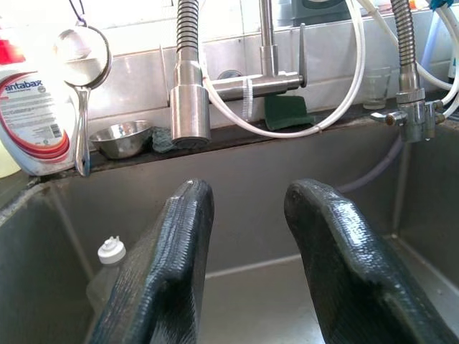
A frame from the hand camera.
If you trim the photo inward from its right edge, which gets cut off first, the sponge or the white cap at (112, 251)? The sponge
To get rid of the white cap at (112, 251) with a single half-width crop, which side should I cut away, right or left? Left
